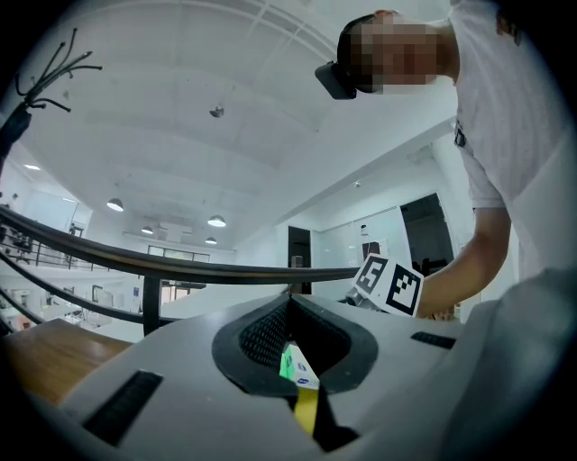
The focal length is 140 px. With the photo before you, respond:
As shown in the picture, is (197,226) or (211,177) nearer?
(211,177)

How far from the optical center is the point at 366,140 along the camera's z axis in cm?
167.8

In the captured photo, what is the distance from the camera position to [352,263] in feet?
13.121

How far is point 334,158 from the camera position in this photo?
2189 mm

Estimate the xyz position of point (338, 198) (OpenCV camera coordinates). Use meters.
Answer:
(1.799, -1.221, 4.816)

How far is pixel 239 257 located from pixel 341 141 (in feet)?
23.116

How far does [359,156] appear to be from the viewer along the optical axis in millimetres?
1771

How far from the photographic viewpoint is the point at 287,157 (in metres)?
3.662

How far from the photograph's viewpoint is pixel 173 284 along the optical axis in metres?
5.932

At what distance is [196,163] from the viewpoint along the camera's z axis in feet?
11.476

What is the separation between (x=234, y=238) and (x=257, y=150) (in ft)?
17.806

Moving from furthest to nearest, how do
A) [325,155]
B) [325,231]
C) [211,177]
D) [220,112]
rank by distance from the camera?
[325,231] → [211,177] → [325,155] → [220,112]

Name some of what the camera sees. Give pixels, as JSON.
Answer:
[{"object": "package", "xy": [291, 366]}, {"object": "yellow container", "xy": [306, 410]}]

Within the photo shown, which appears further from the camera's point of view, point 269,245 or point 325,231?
point 325,231

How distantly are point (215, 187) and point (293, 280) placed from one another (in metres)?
5.287

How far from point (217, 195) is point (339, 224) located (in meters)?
4.895

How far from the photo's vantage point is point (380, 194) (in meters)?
3.559

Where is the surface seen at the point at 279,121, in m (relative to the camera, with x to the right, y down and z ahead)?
(-0.230, -2.514, 2.593)
